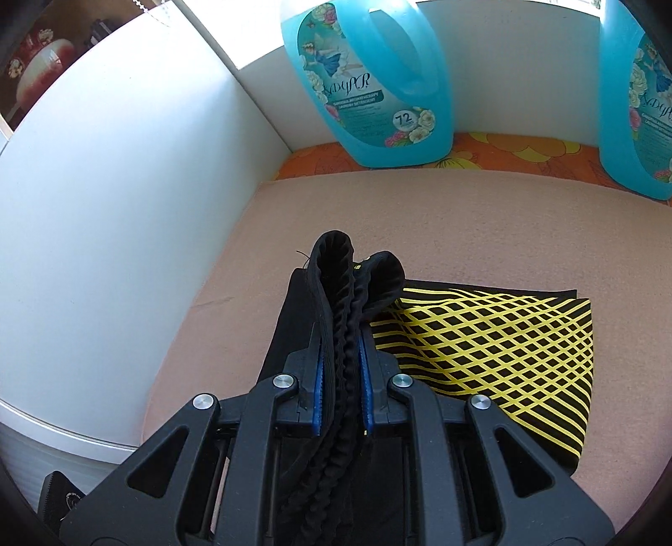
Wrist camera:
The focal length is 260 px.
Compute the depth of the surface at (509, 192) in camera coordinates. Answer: approximately 21.1 centimeters
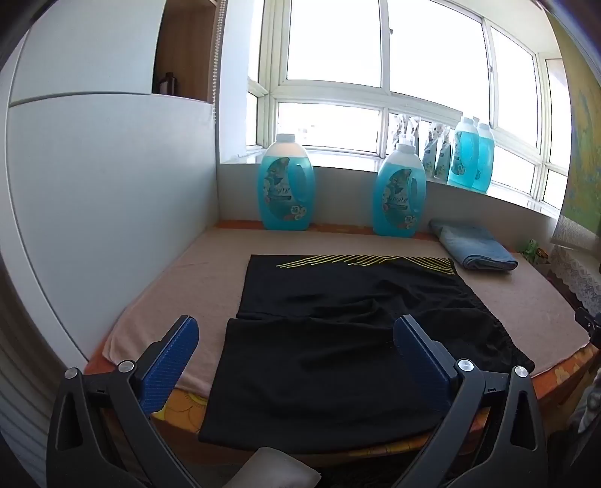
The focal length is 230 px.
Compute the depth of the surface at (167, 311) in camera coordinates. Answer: approximately 34.2 centimeters
